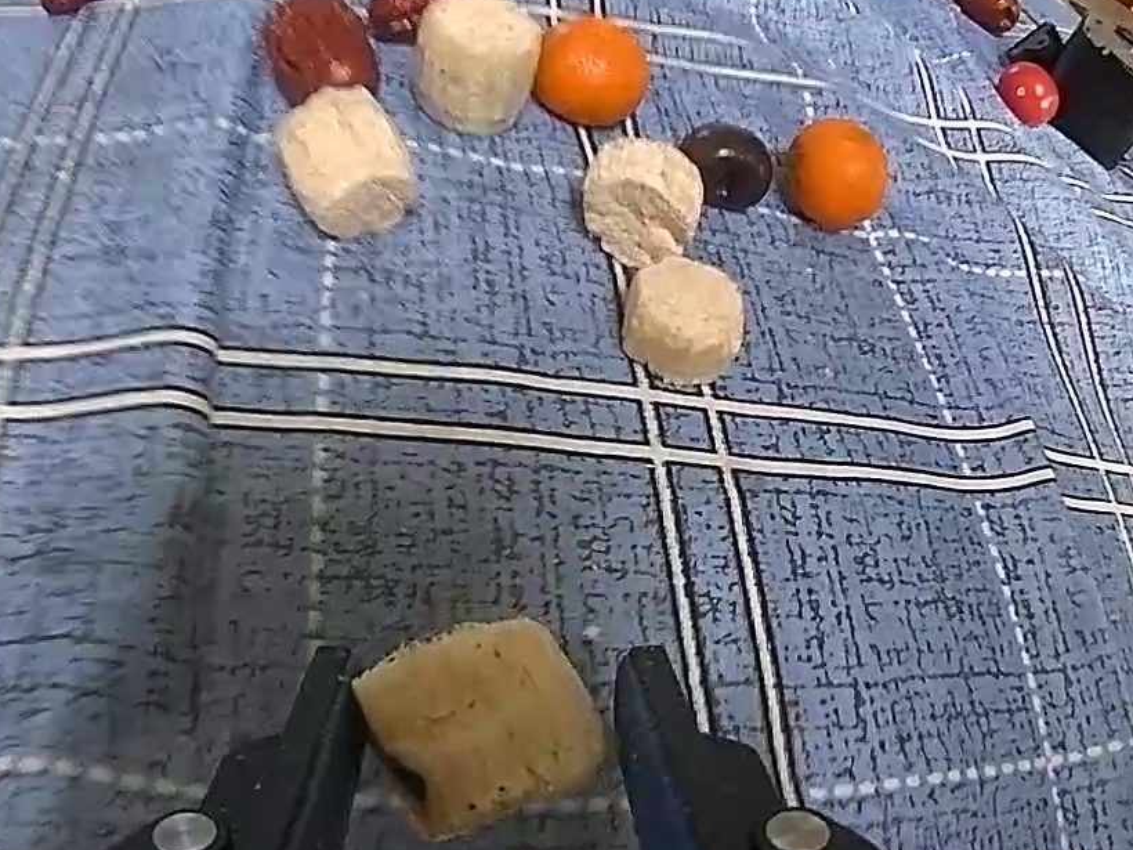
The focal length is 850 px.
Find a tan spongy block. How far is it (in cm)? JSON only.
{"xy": [482, 727], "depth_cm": 10.6}
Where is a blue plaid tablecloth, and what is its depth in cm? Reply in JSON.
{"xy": [842, 568], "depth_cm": 17.1}
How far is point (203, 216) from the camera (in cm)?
18.4
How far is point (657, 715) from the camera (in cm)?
10.2
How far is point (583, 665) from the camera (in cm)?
14.9
